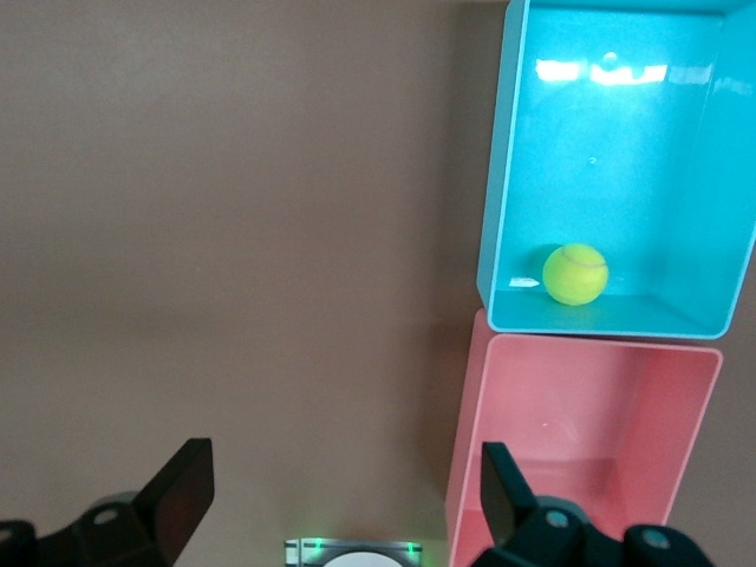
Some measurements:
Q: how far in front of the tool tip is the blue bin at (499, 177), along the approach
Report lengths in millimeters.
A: 281 millimeters along the approach axis.
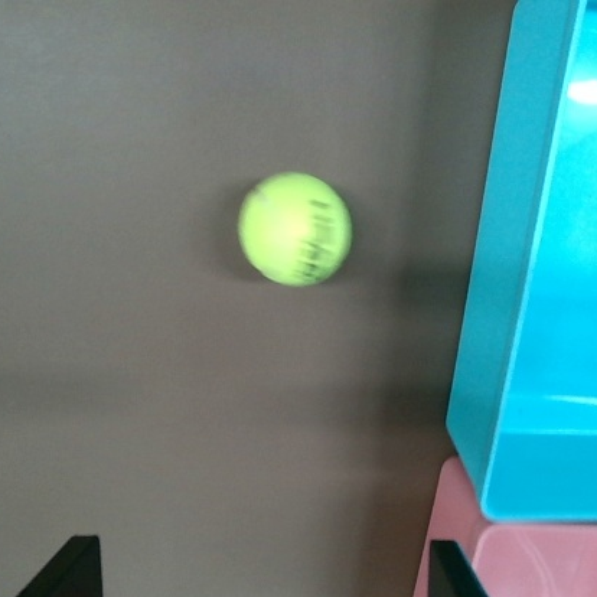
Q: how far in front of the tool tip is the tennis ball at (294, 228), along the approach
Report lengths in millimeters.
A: 168 millimeters along the approach axis.
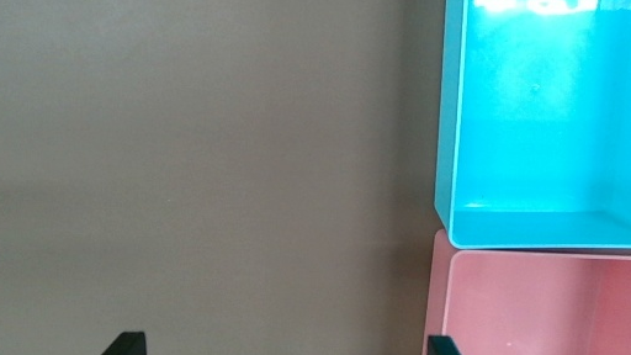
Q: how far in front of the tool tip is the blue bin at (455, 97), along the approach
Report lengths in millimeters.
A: 320 millimeters along the approach axis.
